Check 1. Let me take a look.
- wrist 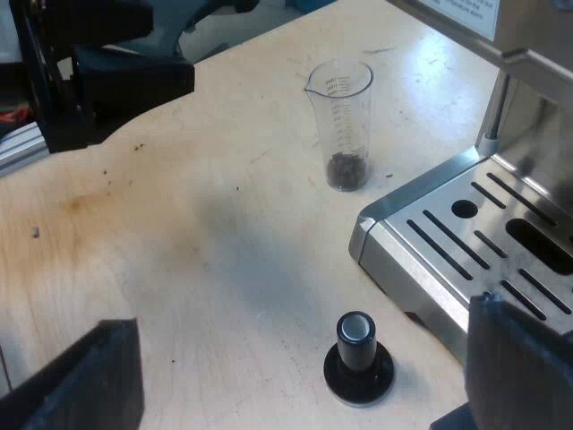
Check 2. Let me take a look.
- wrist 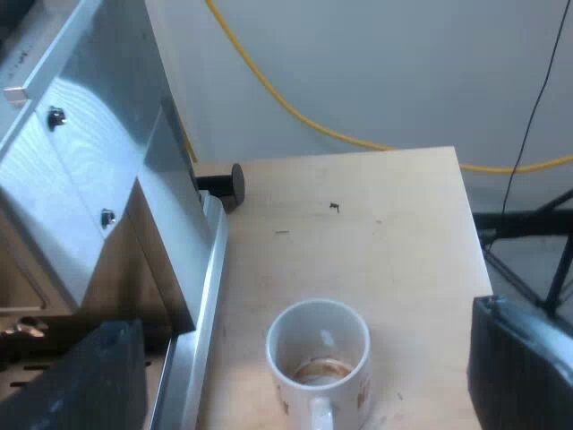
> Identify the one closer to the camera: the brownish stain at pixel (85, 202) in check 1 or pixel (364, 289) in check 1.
pixel (364, 289) in check 1
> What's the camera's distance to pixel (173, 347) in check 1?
43.1 centimeters
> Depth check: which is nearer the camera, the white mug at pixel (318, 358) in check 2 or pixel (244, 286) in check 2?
the white mug at pixel (318, 358) in check 2
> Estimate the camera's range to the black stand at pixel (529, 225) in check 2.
145.1 centimeters
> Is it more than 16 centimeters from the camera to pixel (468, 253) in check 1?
yep
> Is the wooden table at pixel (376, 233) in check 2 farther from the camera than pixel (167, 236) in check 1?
yep
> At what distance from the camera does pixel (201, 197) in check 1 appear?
53.2 centimeters
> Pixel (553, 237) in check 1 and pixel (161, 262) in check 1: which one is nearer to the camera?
pixel (553, 237) in check 1
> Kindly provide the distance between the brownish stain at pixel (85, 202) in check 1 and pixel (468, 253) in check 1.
36.9 centimeters
